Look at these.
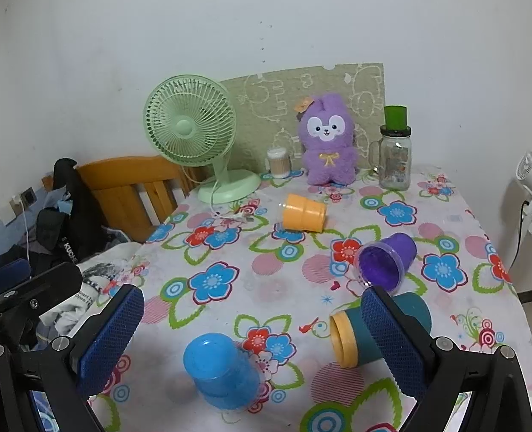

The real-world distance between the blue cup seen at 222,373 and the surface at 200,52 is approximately 28.5 inches.
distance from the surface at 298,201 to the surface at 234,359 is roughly 12.0 inches
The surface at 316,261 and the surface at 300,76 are 18.4 inches apart.
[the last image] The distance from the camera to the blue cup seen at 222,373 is 7.7 inches.
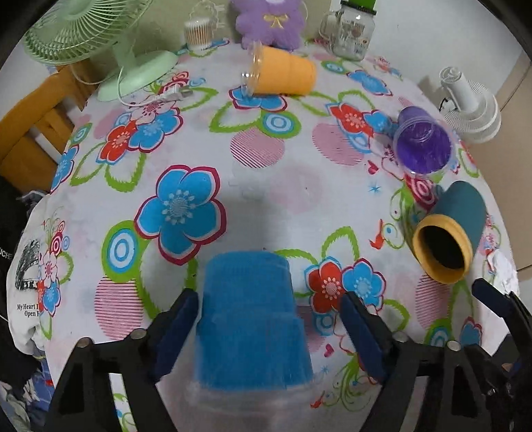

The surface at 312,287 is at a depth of 5.9 inches.
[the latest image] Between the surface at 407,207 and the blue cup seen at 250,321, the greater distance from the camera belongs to the surface at 407,207.
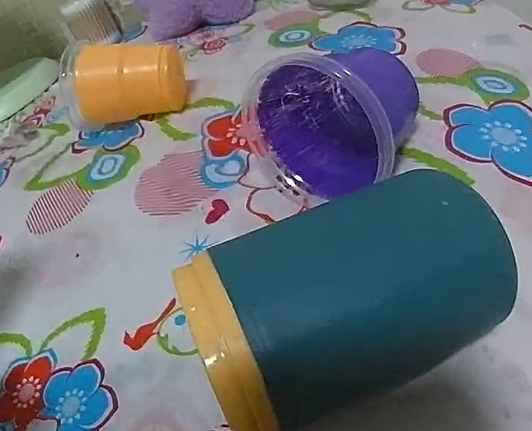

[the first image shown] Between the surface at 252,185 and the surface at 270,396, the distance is 20.5 inches.
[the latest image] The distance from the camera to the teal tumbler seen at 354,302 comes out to 5.1 inches.
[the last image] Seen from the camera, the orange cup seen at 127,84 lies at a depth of 12.8 inches.
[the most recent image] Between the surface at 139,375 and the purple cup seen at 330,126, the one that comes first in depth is the surface at 139,375.
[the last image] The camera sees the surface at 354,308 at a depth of 5.1 inches.
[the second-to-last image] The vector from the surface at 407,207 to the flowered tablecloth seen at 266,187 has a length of 5.8 inches.
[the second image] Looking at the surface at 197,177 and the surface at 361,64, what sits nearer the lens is the surface at 197,177.
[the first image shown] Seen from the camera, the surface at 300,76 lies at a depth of 23.5 inches.
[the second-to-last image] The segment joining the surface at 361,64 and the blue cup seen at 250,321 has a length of 19.4 inches.
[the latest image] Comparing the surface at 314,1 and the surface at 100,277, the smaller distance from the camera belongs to the surface at 100,277.
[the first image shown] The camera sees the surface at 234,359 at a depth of 8.2 inches.
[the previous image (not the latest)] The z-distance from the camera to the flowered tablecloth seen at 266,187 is 7.2 inches.
